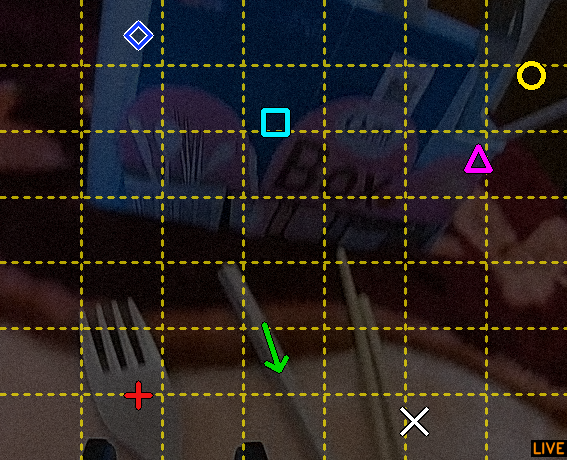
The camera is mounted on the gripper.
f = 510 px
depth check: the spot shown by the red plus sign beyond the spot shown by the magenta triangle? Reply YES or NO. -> NO
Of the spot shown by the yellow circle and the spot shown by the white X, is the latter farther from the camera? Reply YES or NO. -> NO
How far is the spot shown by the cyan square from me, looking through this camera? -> 0.187 m
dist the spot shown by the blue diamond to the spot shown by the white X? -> 0.169 m
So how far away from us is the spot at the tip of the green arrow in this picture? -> 0.166 m
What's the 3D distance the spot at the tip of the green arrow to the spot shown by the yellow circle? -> 1.318 m
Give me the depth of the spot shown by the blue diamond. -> 0.164 m
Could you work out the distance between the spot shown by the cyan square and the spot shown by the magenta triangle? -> 0.105 m
